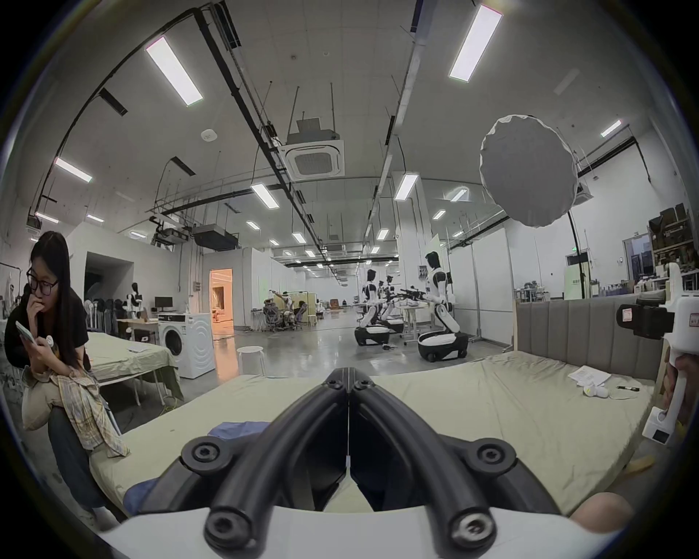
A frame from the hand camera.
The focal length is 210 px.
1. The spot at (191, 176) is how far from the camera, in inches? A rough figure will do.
The spot at (191, 176) sits about 201 inches away.
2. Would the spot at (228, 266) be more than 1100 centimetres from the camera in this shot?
no
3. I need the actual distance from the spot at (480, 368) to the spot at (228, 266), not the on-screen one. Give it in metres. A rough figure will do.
Somewhere around 8.32 metres.
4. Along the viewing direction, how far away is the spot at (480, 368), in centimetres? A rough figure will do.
About 100 centimetres from the camera.
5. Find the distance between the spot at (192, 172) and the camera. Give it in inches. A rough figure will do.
It's 193 inches away.
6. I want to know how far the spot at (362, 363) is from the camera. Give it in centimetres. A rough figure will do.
The camera is 300 centimetres from the spot at (362, 363).
